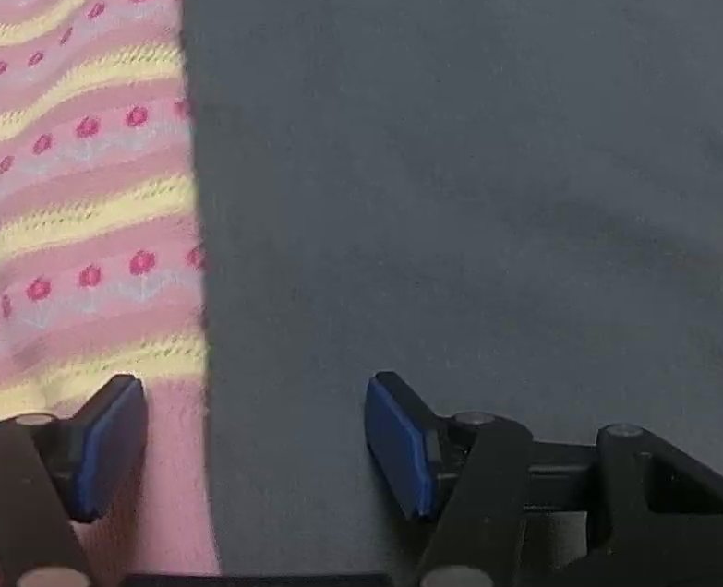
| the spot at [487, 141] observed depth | 7.6in |
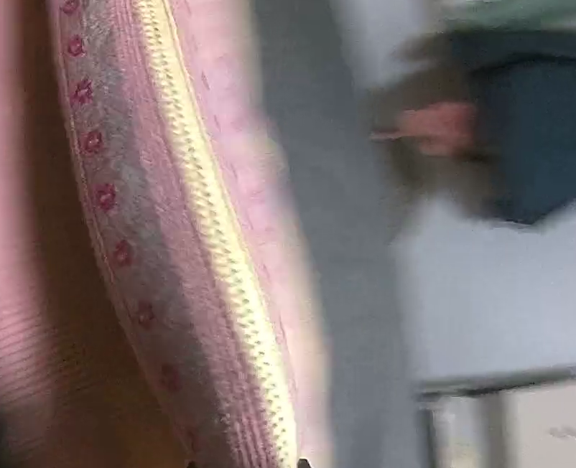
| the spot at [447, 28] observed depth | 54.1in |
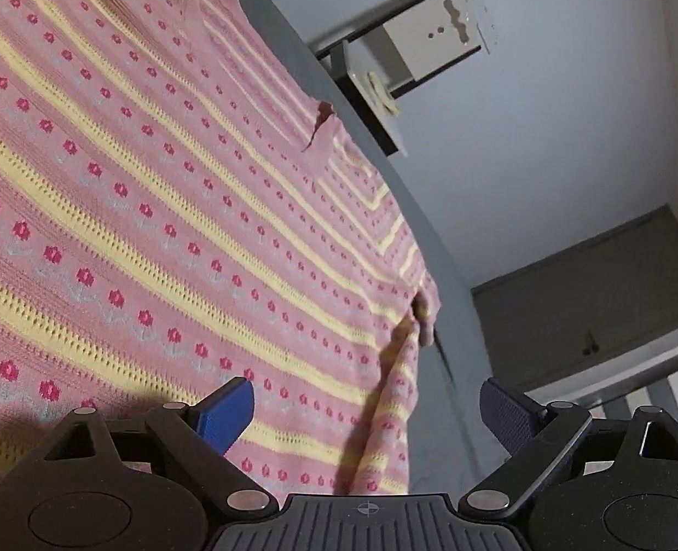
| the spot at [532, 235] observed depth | 103.2in |
